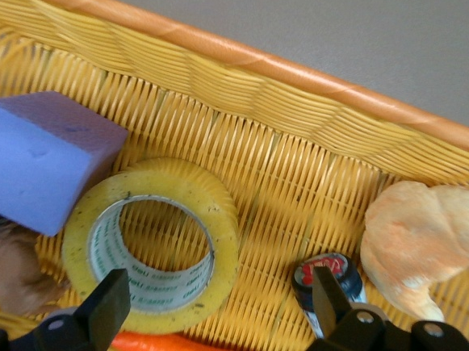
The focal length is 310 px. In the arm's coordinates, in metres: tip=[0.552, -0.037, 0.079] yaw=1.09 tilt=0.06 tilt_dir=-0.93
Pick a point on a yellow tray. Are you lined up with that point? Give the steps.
Yellow tray: pixel (303, 144)
Spot straight below the gripper: (224, 250)
Error right in the image ≈ 0.054 m
Error up in the image ≈ 0.058 m
Image right, in the arm's axes = (cos(yaw), sin(yaw)) = (cos(1.09), sin(1.09)) = (0.462, 0.887)
Image up, in the arm's axes = (-sin(yaw), cos(yaw)) = (-0.887, 0.462)
Move = error right · image right + error up · image up = 0.054 · (0.462, 0.887) + 0.058 · (-0.887, 0.462) = (-0.026, 0.075) m
Target = tip + move = (0.552, -0.037) + (-0.026, 0.075) = (0.526, 0.038) m
Length of the move = √((-0.026)² + 0.075²) = 0.079 m
Lined up (within 0.02 m)? 0.079 ≥ 0.02, so no
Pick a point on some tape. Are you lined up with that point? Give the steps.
Tape: pixel (171, 302)
Spot straight below the gripper: (224, 250)
Error right in the image ≈ -0.037 m
Error up in the image ≈ -0.041 m
Image right, in the arm's axes = (cos(yaw), sin(yaw)) = (cos(1.09), sin(1.09)) = (0.462, 0.887)
Image up, in the arm's axes = (-sin(yaw), cos(yaw)) = (-0.887, 0.462)
Move = error right · image right + error up · image up = -0.037 · (0.462, 0.887) + (-0.041) · (-0.887, 0.462) = (0.019, -0.052) m
Target = tip + move = (0.552, -0.037) + (0.019, -0.052) = (0.571, -0.089) m
Length of the move = √(0.019² + (-0.052)²) = 0.055 m
Lined up (within 0.02 m)? 0.055 ≥ 0.02, so no
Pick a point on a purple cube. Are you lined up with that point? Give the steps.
Purple cube: pixel (49, 148)
Spot straight below the gripper: (224, 250)
Error right in the image ≈ -0.093 m
Error up in the image ≈ 0.064 m
Image right, in the arm's axes = (cos(yaw), sin(yaw)) = (cos(1.09), sin(1.09)) = (0.462, 0.887)
Image up, in the arm's axes = (-sin(yaw), cos(yaw)) = (-0.887, 0.462)
Move = error right · image right + error up · image up = -0.093 · (0.462, 0.887) + 0.064 · (-0.887, 0.462) = (-0.100, -0.053) m
Target = tip + move = (0.552, -0.037) + (-0.100, -0.053) = (0.452, -0.090) m
Length of the move = √((-0.100)² + (-0.053)²) = 0.113 m
Lined up (within 0.02 m)? 0.113 ≥ 0.02, so no
